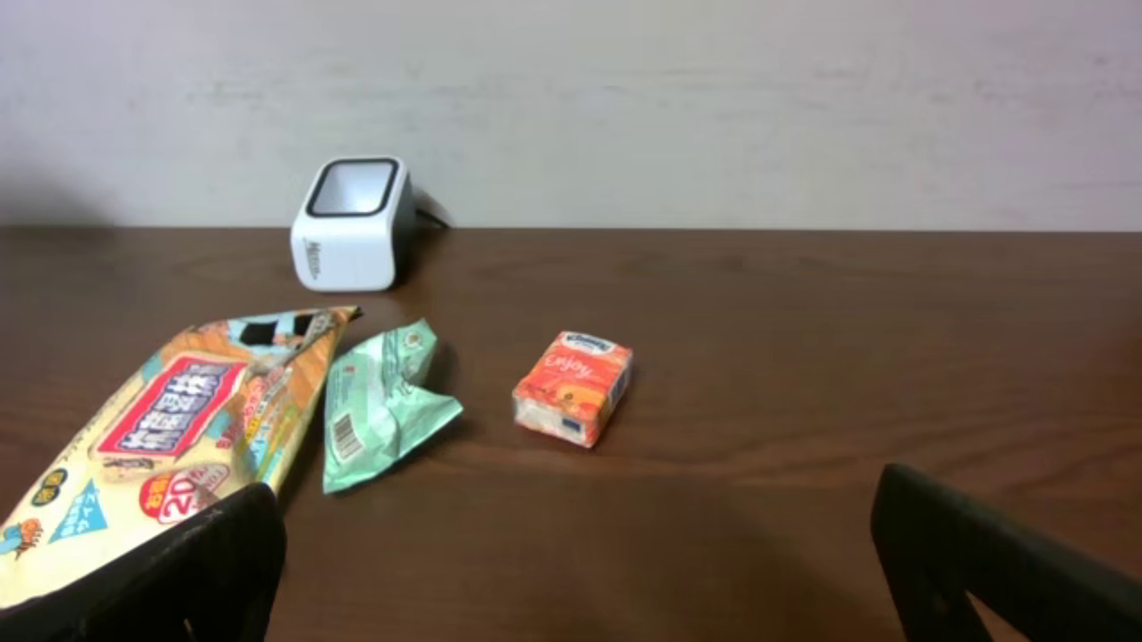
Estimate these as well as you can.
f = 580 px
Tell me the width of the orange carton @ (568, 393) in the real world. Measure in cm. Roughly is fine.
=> ~5 centimetres
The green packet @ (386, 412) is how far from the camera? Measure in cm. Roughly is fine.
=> ~31 centimetres
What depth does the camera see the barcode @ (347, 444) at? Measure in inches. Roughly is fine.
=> ~12 inches
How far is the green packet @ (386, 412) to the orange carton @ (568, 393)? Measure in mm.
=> ~100 millimetres
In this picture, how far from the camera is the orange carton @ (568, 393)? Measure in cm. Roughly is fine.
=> ~33 centimetres
